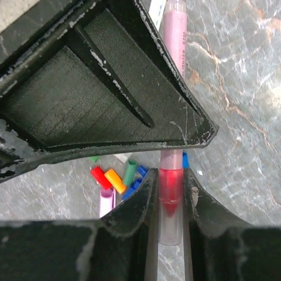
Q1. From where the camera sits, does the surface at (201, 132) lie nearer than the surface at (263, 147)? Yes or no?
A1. Yes.

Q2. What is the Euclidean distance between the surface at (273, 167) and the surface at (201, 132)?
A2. distance from the surface at (273, 167) to the surface at (201, 132) is roughly 17.5cm

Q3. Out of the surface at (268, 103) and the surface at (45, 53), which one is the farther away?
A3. Of the surface at (268, 103) and the surface at (45, 53), the one with the larger depth is the surface at (268, 103).

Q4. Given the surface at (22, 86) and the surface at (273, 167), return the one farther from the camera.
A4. Depth comparison of the surface at (22, 86) and the surface at (273, 167): the farther is the surface at (273, 167).

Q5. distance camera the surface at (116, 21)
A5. The camera is separated from the surface at (116, 21) by 9.2cm.

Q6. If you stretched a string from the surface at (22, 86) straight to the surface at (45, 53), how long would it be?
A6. The vector from the surface at (22, 86) to the surface at (45, 53) has a length of 1.4cm.

